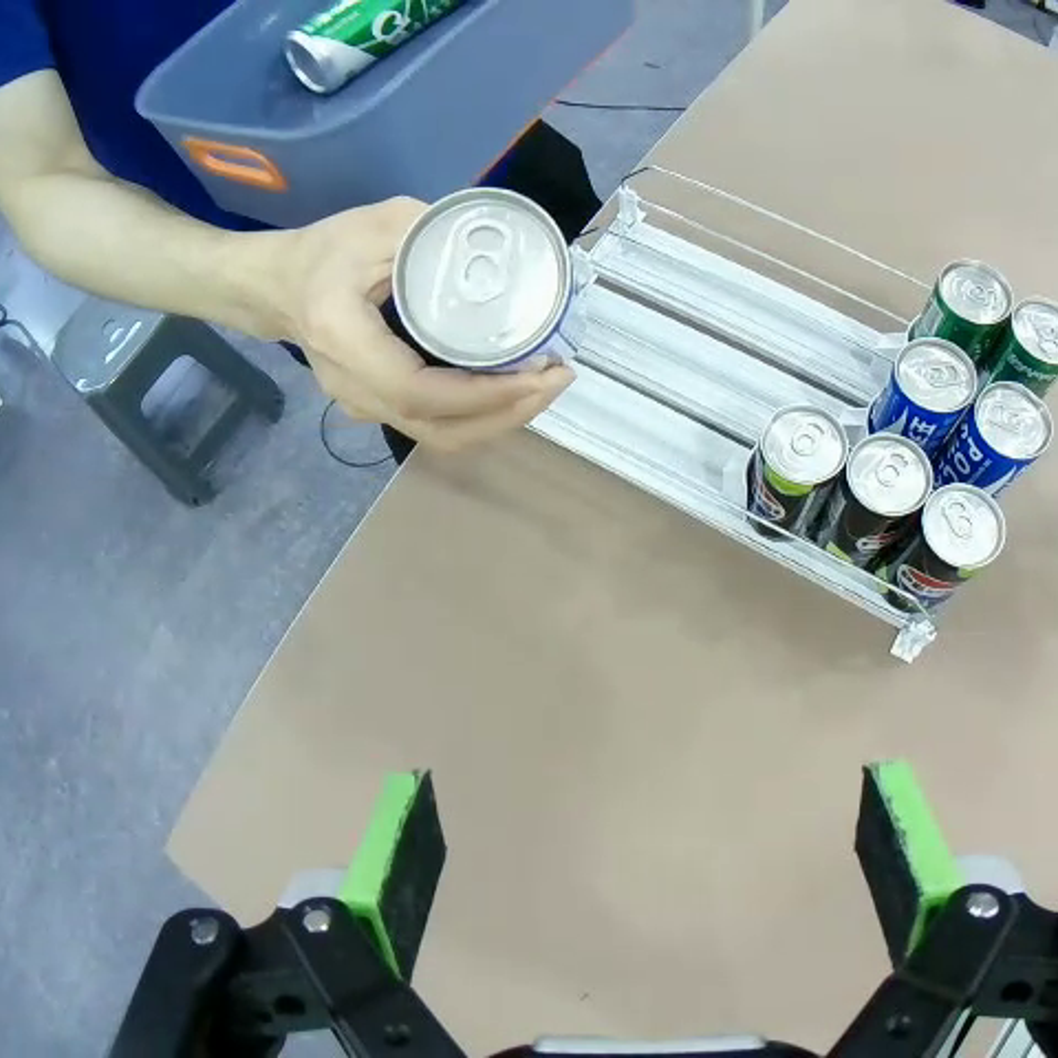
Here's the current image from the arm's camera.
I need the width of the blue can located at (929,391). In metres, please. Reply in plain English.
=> The width across the blue can located at (929,391) works out to 0.047 metres.
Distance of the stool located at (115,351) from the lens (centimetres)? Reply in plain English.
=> The z-distance from the camera to the stool located at (115,351) is 117.8 centimetres.
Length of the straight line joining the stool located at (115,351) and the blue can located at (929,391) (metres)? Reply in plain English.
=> The direct distance between the stool located at (115,351) and the blue can located at (929,391) works out to 1.372 metres.
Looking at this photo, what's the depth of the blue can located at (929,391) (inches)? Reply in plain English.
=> The blue can located at (929,391) has a depth from the camera of 17.4 inches.
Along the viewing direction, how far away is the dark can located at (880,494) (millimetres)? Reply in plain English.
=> The range from the camera to the dark can located at (880,494) is 439 millimetres.
